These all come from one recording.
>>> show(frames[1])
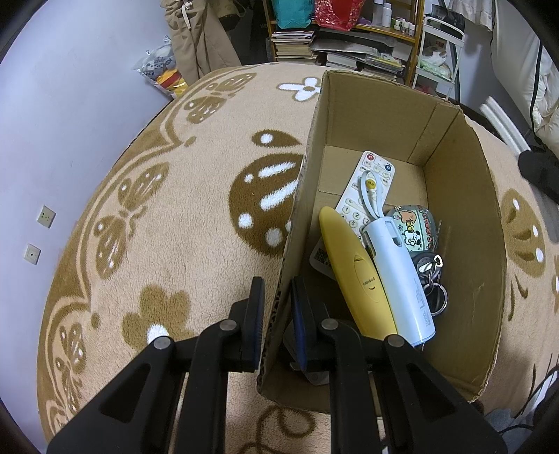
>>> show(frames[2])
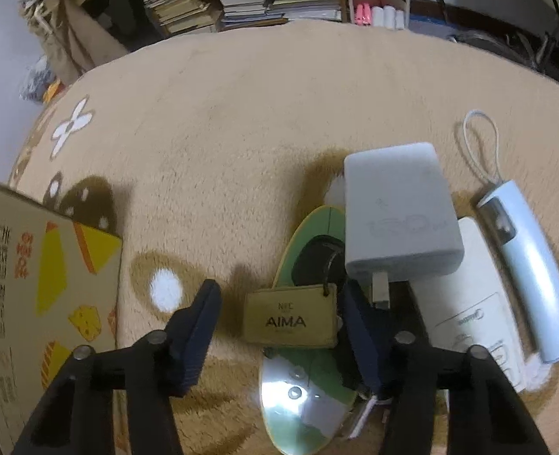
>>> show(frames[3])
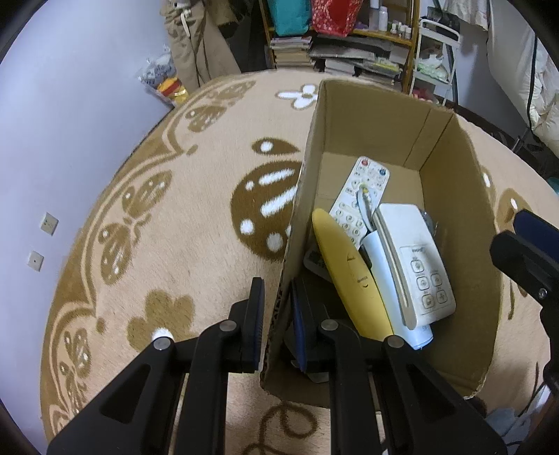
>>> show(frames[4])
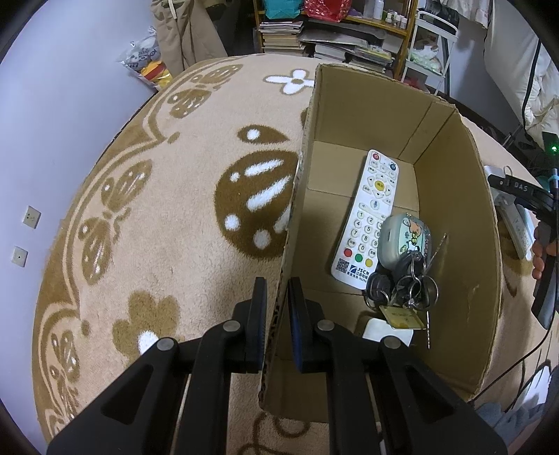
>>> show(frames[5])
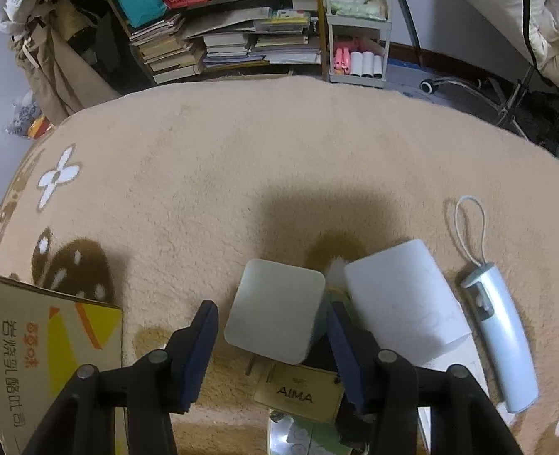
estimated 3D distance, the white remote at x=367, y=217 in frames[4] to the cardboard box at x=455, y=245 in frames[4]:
89mm
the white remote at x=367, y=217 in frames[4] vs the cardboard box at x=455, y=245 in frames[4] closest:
The cardboard box
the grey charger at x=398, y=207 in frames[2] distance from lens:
105mm
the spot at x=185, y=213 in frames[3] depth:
256mm
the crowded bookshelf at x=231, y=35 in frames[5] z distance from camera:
689mm
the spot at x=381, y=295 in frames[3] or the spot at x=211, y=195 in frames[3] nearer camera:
The spot at x=381, y=295 in frames[3]
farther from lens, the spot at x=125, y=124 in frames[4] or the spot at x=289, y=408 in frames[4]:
The spot at x=125, y=124 in frames[4]
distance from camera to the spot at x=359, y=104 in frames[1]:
178mm
